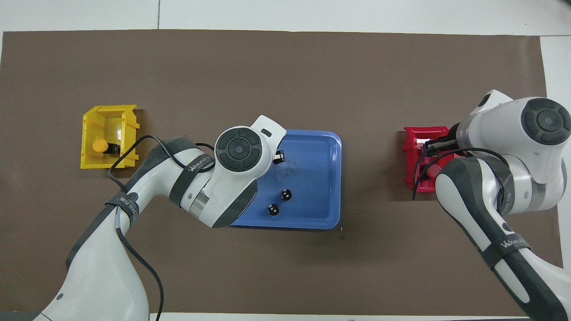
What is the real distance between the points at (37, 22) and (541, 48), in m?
1.494
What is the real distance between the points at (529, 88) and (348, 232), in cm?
66.9
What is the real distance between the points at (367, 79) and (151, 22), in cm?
66.0
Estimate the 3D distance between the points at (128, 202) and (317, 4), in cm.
78.0
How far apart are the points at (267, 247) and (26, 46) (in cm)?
92.7
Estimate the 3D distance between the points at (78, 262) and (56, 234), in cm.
61.0
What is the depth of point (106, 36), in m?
0.904
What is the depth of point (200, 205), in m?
0.478
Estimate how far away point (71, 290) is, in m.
0.343
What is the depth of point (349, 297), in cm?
81.5
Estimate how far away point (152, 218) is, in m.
0.839
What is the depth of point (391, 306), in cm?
81.3
